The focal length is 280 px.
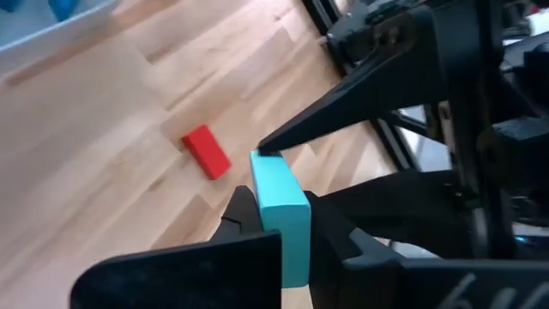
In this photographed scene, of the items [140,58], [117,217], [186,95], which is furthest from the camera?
[186,95]

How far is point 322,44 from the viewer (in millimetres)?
525

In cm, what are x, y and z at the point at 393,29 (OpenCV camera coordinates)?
(5.2, -5.7, 12.3)

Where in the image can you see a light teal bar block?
[279, 202]

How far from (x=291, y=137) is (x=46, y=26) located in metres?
0.258

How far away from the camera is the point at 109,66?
27.1 cm

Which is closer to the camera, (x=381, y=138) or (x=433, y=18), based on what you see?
(x=433, y=18)

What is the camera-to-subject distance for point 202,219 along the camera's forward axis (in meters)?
0.316

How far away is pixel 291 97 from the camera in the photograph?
1.463 feet

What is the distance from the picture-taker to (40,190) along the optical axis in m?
0.223

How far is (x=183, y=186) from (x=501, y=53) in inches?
11.21

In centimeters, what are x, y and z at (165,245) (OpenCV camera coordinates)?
(-11.4, 9.0, 28.4)

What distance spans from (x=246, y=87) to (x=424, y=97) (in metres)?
0.294

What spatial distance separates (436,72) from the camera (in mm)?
116

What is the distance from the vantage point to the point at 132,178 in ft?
0.891

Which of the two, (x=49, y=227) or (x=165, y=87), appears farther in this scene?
(x=165, y=87)

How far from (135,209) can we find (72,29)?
0.164m

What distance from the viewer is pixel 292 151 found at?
43.1 centimetres
